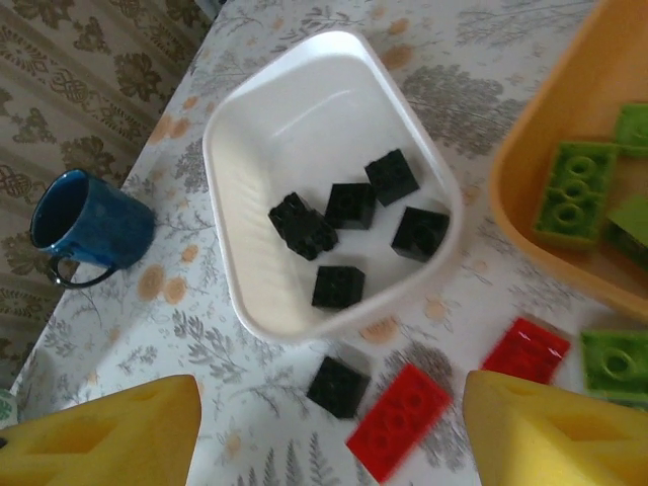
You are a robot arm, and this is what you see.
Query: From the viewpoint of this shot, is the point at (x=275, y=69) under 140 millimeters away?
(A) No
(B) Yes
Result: (A)
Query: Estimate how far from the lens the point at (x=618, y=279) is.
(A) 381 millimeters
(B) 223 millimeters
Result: (B)
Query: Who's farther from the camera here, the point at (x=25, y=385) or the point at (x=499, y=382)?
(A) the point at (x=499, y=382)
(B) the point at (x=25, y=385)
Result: (B)
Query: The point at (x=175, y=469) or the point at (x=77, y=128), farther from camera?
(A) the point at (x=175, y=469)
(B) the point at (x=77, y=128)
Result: (B)
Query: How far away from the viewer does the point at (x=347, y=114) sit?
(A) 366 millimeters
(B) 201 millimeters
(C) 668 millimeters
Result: (A)
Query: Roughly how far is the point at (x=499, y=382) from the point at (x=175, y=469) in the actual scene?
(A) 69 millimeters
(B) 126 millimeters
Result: (A)
